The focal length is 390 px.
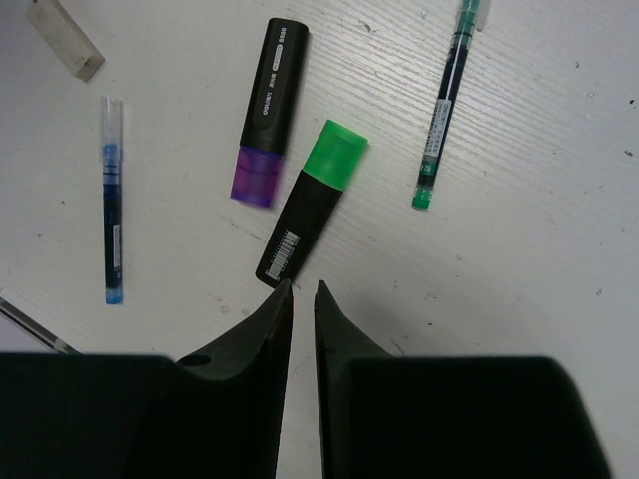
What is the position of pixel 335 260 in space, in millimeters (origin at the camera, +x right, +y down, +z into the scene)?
(10, 10, 241)

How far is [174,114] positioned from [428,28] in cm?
16.1

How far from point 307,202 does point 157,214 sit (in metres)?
0.110

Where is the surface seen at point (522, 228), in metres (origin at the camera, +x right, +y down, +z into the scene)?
(0.112, -0.010, 0.214)

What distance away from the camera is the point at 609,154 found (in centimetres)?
19.9

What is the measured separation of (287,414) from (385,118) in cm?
20.3

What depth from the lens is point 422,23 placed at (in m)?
0.209

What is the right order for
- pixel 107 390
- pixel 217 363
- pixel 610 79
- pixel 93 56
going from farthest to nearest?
pixel 93 56 → pixel 610 79 → pixel 217 363 → pixel 107 390

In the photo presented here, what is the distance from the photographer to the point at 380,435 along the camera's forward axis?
30 millimetres

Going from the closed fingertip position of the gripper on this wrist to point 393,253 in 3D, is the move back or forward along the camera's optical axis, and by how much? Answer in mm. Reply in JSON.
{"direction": "forward", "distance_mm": 83}

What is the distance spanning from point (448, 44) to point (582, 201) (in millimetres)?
110

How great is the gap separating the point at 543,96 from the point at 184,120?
0.685ft

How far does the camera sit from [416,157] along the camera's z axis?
0.724ft

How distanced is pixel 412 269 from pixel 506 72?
11.7 cm

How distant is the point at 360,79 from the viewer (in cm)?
22.1

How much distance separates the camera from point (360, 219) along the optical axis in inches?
9.19

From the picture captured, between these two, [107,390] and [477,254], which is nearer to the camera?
[107,390]

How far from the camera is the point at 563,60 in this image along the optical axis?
0.197m

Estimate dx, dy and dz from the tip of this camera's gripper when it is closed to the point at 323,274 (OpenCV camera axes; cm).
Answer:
(0.9, 0.2, 9.5)

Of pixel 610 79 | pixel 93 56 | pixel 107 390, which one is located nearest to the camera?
pixel 107 390

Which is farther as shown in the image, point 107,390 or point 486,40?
point 486,40

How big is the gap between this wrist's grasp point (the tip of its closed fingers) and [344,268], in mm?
94

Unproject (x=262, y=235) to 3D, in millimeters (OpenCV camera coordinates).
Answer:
(-37, -7, 250)

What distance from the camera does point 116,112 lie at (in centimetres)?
25.6

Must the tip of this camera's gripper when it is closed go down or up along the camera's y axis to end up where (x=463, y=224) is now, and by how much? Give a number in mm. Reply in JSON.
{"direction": "up", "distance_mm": 29}

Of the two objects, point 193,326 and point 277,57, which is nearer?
point 277,57

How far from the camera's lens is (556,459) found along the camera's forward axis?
0.029 m
